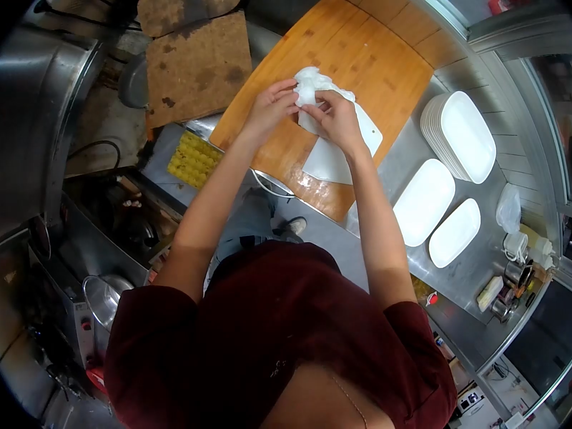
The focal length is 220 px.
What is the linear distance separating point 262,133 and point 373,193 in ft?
0.643

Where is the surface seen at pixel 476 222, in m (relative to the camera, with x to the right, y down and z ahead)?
(0.603, 0.028, 0.502)

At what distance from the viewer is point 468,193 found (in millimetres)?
499

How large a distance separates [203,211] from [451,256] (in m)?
0.678

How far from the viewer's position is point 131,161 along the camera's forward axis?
3.398 ft

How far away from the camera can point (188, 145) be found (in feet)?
3.894

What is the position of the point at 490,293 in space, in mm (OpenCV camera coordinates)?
(885, 351, 594)

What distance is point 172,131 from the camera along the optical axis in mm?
1162

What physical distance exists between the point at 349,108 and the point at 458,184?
416 millimetres

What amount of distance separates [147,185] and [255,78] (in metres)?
1.189

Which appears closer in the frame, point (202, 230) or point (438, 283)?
point (202, 230)

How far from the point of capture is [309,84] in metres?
0.347

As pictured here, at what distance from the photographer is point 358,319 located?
0.715ft

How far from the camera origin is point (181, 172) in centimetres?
122.9

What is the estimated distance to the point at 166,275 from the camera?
0.806 ft

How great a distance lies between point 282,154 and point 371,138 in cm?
19.8

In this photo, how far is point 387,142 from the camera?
0.438m

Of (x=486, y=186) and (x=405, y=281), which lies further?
(x=486, y=186)

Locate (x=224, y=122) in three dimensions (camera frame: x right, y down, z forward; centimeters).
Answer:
(-13.0, -18.9, 41.7)

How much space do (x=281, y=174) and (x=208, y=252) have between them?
21.9 centimetres
